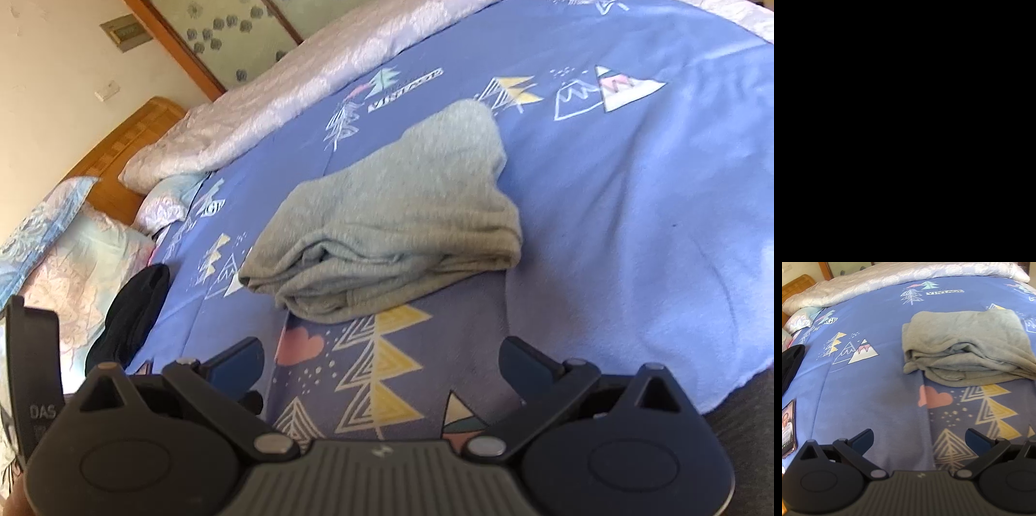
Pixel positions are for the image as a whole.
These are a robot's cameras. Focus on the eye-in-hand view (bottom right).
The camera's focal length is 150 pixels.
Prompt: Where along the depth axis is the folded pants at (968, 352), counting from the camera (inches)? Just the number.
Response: 8.3

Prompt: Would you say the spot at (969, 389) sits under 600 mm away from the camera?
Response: Yes

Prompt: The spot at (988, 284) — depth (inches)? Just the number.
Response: 20.2

